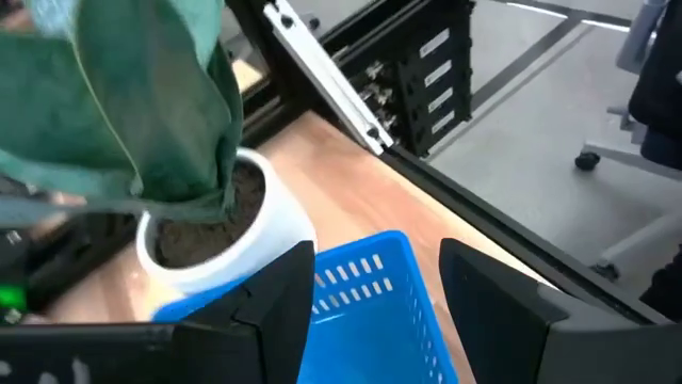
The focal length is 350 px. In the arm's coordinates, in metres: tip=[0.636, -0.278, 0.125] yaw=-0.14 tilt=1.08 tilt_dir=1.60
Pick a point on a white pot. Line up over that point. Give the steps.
White pot: pixel (230, 230)
Where the gripper would land: (421, 349)
Error right in the image: about -0.103 m
Error up in the image: about 0.066 m
Image right, in the arm's axes = (cos(yaw), sin(yaw)) = (cos(-0.14), sin(-0.14)) = (0.990, -0.140)
Image up, in the arm's axes = (-sin(yaw), cos(yaw)) = (0.140, 0.990)
Move = error right * image right + error up * image up = -0.103 * (0.990, -0.140) + 0.066 * (0.140, 0.990) = (-0.093, 0.080) m
New position = tip + move = (0.636, -0.278) + (-0.093, 0.080) = (0.543, -0.198) m
Distance to move = sqrt((-0.093)^2 + 0.080^2) = 0.123 m
Already lined up (within 0.02 m)? 0.123 >= 0.02, so no
